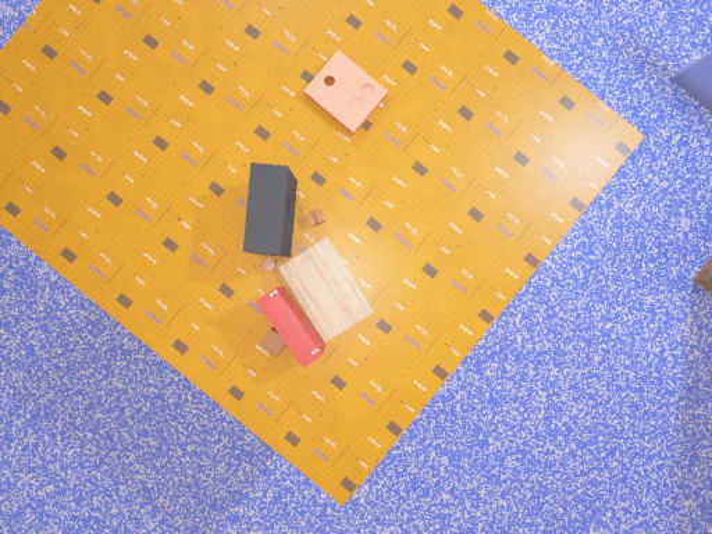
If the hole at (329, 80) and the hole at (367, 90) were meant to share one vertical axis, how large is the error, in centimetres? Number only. 9.3
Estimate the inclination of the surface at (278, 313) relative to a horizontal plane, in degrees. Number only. 0
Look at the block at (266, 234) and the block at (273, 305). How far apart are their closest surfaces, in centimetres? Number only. 7.1
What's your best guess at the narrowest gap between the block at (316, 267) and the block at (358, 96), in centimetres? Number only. 25.5
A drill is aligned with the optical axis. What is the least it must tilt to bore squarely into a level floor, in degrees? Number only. 0
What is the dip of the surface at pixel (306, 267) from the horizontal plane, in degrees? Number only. 0
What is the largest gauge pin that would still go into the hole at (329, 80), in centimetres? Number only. 2.6
